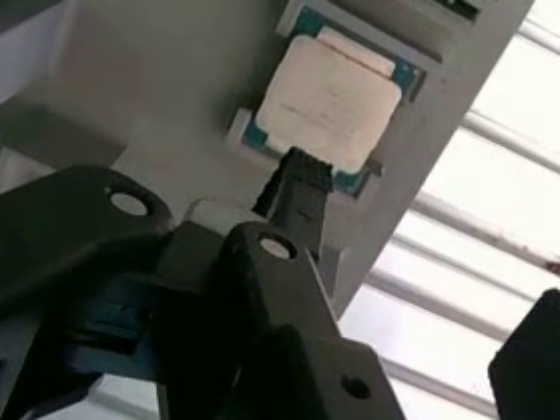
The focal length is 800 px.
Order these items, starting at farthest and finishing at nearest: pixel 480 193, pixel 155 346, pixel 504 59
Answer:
pixel 480 193 → pixel 504 59 → pixel 155 346

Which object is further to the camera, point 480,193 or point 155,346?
point 480,193

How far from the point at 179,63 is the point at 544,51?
0.134 metres

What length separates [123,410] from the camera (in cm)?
39.0

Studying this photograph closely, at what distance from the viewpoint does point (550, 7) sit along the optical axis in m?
0.283

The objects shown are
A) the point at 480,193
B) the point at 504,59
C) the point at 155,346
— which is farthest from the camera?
the point at 480,193

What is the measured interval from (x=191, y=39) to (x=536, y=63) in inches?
4.96

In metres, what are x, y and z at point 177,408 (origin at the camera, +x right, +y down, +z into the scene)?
(-0.014, 0.027, 0.107)

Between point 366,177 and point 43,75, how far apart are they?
0.124 m

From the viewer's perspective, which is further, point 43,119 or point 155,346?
point 43,119

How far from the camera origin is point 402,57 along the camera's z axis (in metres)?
0.280

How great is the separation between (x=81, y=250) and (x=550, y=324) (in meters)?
0.088

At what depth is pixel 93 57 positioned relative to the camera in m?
0.309

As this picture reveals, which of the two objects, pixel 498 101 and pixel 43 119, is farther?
pixel 43 119

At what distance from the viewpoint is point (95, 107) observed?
1.040ft

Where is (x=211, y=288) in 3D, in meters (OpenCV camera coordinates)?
(-0.009, 0.011, 0.111)

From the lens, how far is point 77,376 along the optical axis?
0.105 metres

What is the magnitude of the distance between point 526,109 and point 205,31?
122 mm

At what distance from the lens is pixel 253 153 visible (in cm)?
30.3

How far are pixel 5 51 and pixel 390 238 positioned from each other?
15.5 cm

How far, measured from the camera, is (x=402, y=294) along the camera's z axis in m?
0.340

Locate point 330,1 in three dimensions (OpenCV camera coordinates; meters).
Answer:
(0.018, -0.072, 0.287)

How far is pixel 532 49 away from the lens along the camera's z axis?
0.949ft
